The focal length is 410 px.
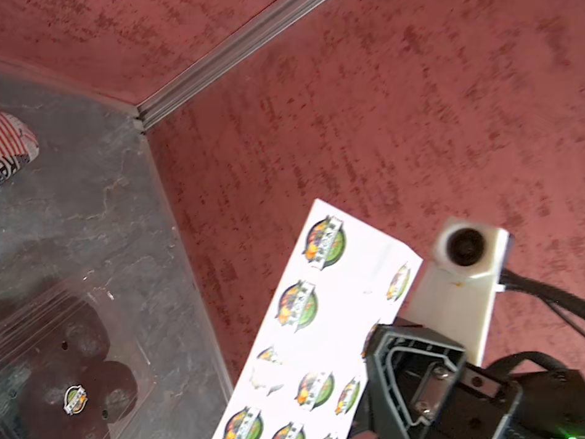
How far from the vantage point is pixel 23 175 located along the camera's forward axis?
452 millimetres

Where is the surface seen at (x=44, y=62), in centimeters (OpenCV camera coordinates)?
(-35.0, -21.0, 54.9)

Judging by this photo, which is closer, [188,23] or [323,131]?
[188,23]

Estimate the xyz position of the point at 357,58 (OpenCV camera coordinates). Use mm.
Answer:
(90, -232, 719)

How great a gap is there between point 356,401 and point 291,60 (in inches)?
24.70

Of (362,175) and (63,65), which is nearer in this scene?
(63,65)

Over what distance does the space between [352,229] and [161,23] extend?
0.543 meters

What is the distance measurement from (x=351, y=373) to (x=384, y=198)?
527mm

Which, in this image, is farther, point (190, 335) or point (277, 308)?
point (190, 335)

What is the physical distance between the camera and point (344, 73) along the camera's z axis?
72.5cm

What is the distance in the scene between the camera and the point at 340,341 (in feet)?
0.654

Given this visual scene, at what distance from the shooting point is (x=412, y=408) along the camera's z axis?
0.247 metres

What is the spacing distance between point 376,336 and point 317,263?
0.049 m

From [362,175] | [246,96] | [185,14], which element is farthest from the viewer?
[246,96]

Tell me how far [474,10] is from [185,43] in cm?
41.8

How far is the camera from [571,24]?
25.53 inches

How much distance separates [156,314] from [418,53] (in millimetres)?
529

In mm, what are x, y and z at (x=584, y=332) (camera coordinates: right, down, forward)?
(372, 145, 641)

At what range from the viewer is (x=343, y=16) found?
0.723 metres

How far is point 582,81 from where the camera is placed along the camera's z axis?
64.6 cm

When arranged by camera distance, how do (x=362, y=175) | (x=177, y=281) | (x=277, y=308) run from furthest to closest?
(x=362, y=175) → (x=177, y=281) → (x=277, y=308)

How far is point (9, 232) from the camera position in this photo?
40.6 centimetres

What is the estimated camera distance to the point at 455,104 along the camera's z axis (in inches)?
26.96
